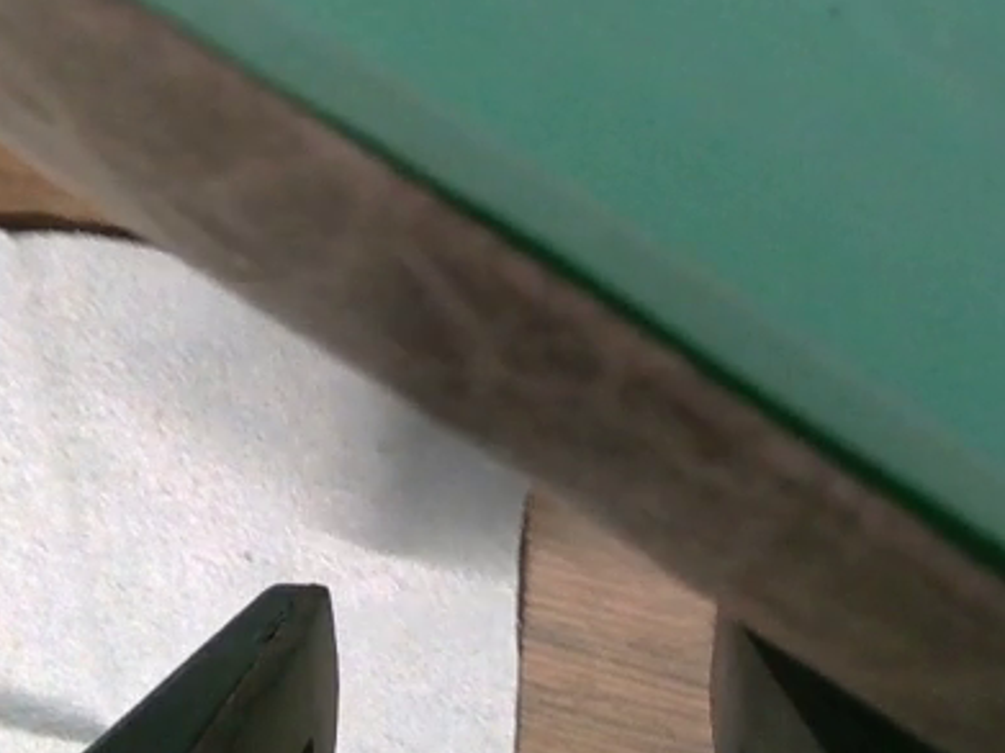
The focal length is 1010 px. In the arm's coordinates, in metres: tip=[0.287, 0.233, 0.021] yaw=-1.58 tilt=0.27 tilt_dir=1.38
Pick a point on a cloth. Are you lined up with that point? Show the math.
Cloth: pixel (1, 469)
Where the gripper would land: (546, 585)
Offset right in the picture ≈ -0.066 m
Offset up in the picture ≈ 0.002 m
Picture right, in the arm's axes = (cos(yaw), sin(yaw)) = (cos(-1.58), sin(-1.58)) = (-0.009, -1.000)
Picture up, in the arm's axes = (-sin(yaw), cos(yaw)) = (1.000, -0.009)
Move = offset right × picture right + offset up × picture up = -0.066 × (-0.009, -1.000) + 0.002 × (1.000, -0.009) = (0.003, 0.066) m
Goal = tip + move = (0.287, 0.233) + (0.003, 0.066) = (0.290, 0.299) m
Length of the move = √(0.003² + 0.066²) = 0.066 m
Lined up (within 0.02 m)? 0.066 ≥ 0.02, so no
